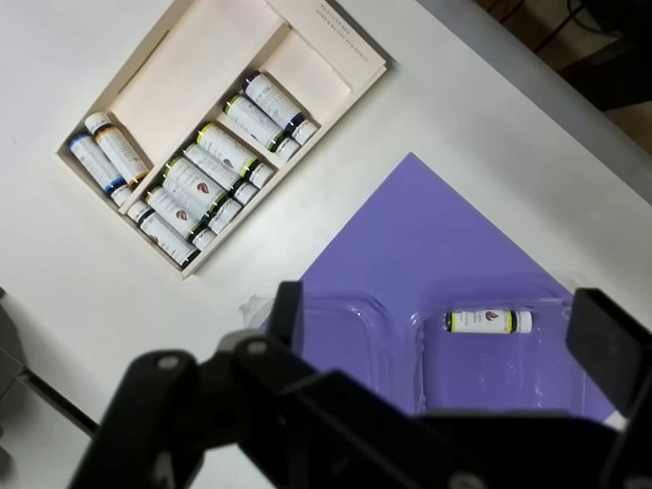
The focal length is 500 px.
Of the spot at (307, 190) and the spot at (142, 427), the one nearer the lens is the spot at (142, 427).
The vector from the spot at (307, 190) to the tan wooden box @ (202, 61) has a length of 0.16 metres.
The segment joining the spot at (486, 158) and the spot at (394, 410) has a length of 0.42 metres.
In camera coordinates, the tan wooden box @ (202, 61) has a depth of 0.48 metres.
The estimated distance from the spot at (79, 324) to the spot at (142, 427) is 0.52 metres.
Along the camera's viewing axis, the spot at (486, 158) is 0.47 metres out.
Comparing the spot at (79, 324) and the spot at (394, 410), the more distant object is the spot at (79, 324).
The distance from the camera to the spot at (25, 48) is 0.51 metres.
